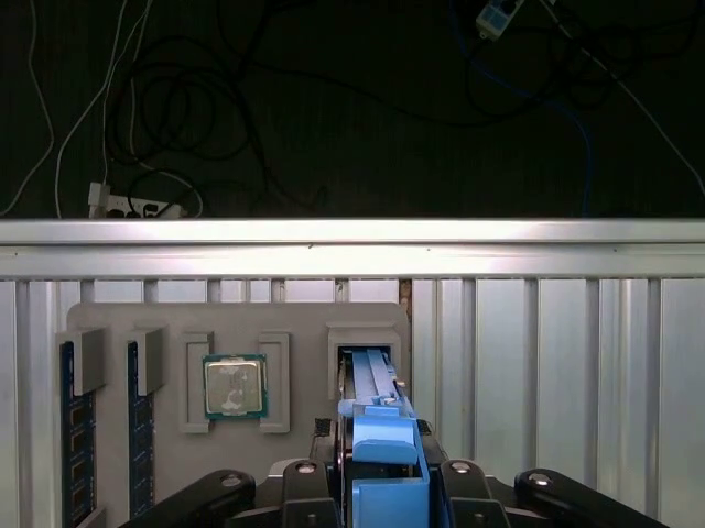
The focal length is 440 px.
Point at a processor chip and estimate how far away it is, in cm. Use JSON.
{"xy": [234, 385], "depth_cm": 25.2}
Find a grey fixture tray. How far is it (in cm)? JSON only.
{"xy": [299, 321], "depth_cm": 26.4}
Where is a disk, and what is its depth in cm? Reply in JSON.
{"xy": [373, 380], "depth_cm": 18.5}
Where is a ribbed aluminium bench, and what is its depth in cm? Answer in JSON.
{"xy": [551, 375], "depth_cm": 27.6}
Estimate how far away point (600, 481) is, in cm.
27.8
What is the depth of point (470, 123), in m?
1.099
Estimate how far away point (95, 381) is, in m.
0.251
